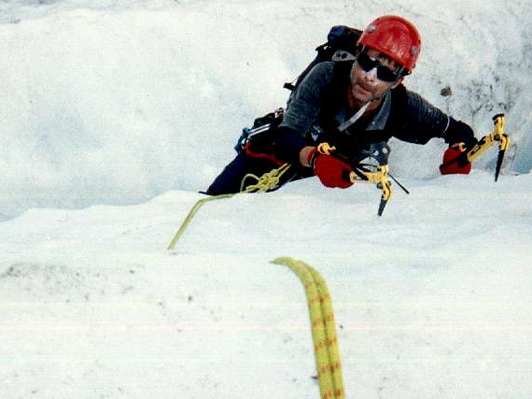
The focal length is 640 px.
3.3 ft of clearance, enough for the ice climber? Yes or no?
Yes.

